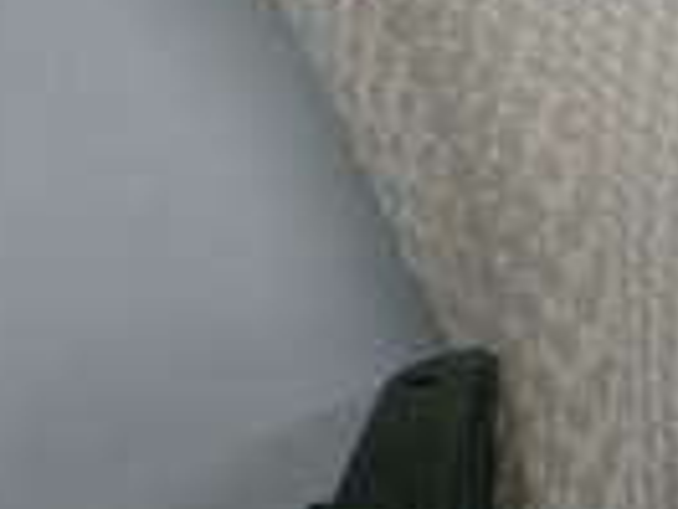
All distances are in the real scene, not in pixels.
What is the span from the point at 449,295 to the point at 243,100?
0.147ft

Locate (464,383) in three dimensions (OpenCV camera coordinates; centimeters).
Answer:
(1.0, 1.0, 9.0)

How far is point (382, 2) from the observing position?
122 mm

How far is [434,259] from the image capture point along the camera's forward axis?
0.356ft

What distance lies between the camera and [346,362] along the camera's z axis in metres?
0.12

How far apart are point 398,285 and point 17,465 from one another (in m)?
0.04

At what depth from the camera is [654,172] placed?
121 mm

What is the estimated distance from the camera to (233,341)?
4.85 inches

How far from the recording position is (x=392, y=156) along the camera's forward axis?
11.5 cm

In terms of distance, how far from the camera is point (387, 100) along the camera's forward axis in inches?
4.63

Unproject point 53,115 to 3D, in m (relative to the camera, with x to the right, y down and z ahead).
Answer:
(-0.031, -0.015, 0.138)

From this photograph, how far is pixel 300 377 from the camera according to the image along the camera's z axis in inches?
4.75

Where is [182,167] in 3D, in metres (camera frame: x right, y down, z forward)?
(-0.017, -0.009, 0.135)

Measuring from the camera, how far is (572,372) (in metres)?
0.10
